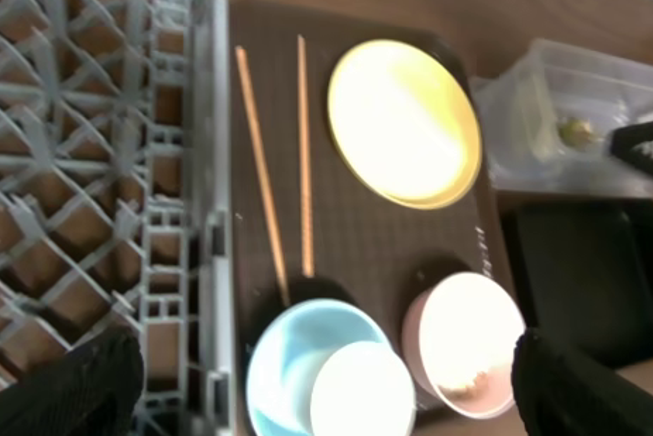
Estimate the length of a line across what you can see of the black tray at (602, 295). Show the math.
Real size ~ 19.9 cm
Edge pixels: (576, 203), (622, 366)
Size in pixels = sqrt((622 - 576)**2 + (366 - 203)**2) = 169 px
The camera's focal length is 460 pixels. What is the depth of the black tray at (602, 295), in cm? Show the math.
Depth = focal length * real size / size in pixels = 460 * 19.9 / 169 = 54.2 cm
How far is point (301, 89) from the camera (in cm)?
44.9
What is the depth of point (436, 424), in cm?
41.1
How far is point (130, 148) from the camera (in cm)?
35.2
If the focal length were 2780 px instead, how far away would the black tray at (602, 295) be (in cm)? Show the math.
Depth = focal length * real size / size in pixels = 2780 * 19.9 / 169 = 327.3 cm
